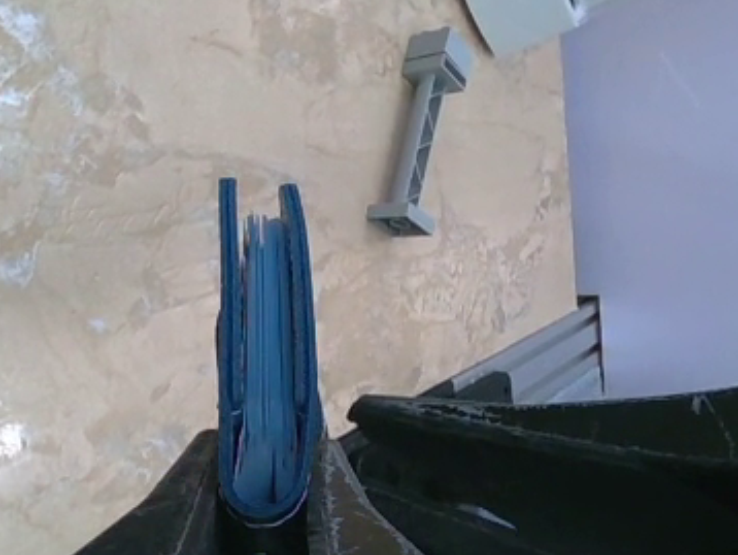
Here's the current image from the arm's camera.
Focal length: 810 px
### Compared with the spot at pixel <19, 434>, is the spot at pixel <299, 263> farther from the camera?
no

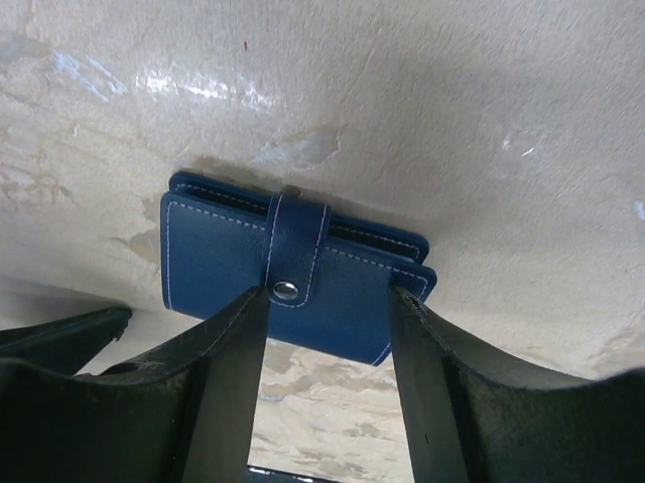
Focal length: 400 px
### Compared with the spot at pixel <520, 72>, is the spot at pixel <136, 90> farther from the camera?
yes

